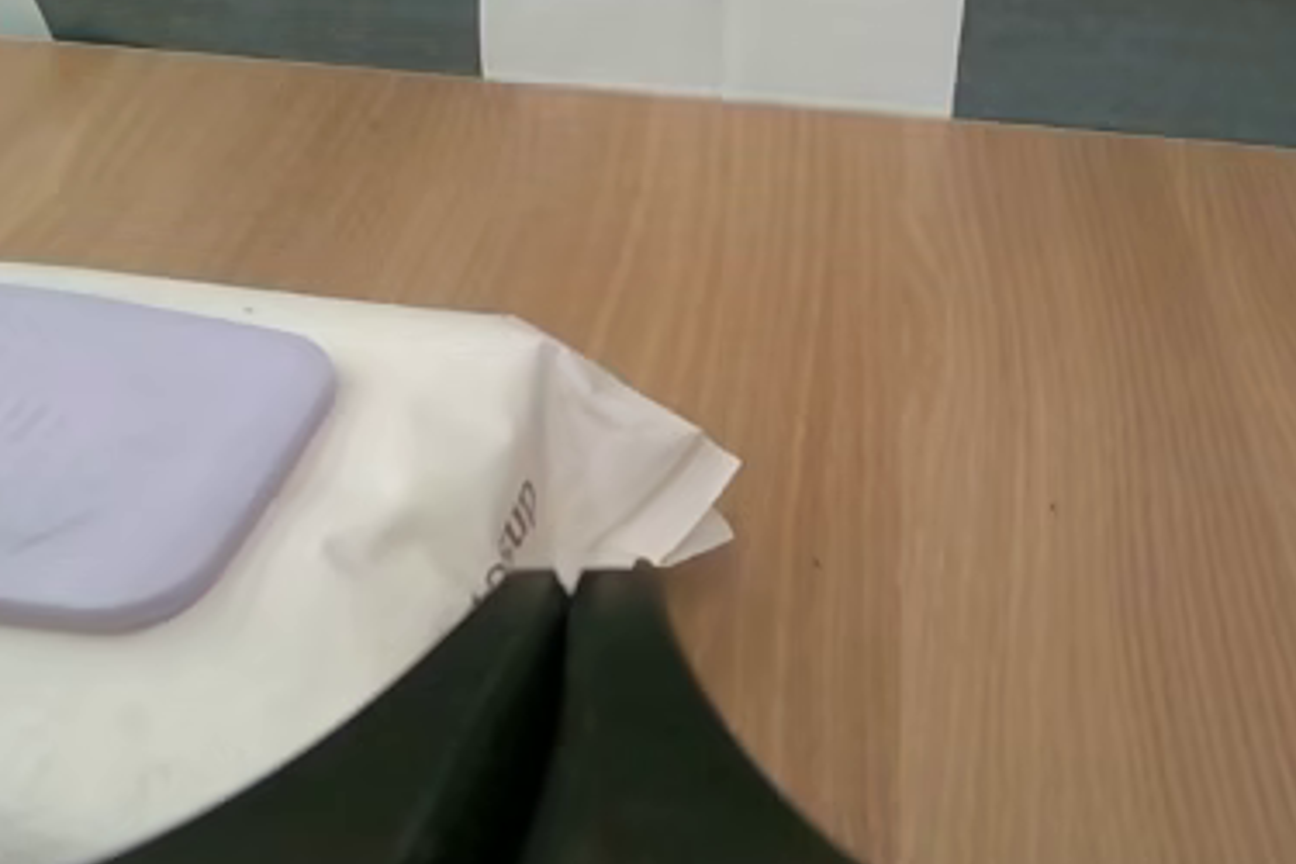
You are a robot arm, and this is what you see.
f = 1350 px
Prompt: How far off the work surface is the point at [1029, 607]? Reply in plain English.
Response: It's 0.0 inches up.

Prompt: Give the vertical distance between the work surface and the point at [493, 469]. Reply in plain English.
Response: It's 2.5 inches up.

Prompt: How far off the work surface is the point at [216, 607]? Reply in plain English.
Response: Its height is 2.8 inches.

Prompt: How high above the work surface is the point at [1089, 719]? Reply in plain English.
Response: It's 0.0 inches up.

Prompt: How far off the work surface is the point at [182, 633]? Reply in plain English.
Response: Its height is 2.8 inches.

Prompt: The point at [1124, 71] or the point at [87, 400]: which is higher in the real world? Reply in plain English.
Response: The point at [87, 400] is higher.

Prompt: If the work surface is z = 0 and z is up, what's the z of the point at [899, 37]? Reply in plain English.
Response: Its height is 1.0 inches.

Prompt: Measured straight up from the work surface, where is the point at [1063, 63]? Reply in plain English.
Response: Its height is 0.9 inches.

